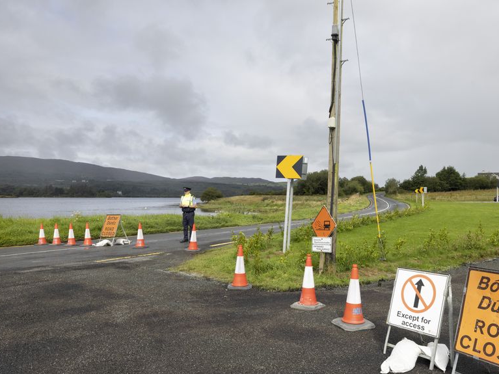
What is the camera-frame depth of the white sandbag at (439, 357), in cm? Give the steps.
Opposite edges: (443, 343), (443, 371)
Physical size parallel to the image plane ≈ 32.2 cm
Size in the image = 371 − 343 = 28 px
Focal length ≈ 390 px
Depth = focal length × physical size / size in the image = 390 × 32.2 / 28 = 448.5 cm
